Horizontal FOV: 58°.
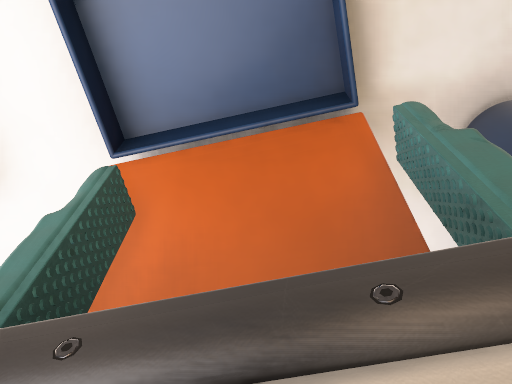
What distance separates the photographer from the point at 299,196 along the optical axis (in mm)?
222

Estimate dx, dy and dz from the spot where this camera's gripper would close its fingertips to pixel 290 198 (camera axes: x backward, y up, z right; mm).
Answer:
(-37, -15, 16)

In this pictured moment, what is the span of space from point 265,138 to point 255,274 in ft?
0.352

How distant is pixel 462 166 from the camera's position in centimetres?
12.0

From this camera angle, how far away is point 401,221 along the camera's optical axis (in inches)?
7.62

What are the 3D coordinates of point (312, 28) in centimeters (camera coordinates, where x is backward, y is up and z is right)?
(-28.1, 10.1, 3.5)

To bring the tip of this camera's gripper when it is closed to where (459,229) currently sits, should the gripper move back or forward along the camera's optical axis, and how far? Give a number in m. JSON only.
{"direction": "back", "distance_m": 0.063}

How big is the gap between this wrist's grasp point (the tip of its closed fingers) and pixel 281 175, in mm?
55

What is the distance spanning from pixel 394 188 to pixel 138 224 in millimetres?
127

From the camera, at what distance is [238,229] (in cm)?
21.3

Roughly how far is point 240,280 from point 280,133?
0.114 metres

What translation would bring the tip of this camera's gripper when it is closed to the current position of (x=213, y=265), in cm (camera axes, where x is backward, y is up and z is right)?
(-1.2, -4.4, -1.9)

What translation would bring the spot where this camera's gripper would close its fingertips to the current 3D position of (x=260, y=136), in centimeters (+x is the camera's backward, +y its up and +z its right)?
(-9.0, 2.2, 0.2)

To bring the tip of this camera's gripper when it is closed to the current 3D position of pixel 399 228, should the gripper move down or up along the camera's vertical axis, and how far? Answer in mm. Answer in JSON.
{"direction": "down", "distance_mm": 27}

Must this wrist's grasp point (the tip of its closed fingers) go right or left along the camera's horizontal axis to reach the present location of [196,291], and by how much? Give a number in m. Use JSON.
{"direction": "left", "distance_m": 0.025}

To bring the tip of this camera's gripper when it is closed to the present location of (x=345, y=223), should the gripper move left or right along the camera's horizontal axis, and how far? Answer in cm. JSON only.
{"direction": "right", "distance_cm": 3.9}

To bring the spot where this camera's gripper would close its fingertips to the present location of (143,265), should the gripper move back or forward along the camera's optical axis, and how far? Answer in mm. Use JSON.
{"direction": "forward", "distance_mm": 22}

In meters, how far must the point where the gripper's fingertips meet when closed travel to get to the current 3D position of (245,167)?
0.068

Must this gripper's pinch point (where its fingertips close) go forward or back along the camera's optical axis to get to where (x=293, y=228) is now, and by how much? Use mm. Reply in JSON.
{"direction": "forward", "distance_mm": 20}

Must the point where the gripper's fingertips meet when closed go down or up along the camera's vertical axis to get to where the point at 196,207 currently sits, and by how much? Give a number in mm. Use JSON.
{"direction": "down", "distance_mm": 20}
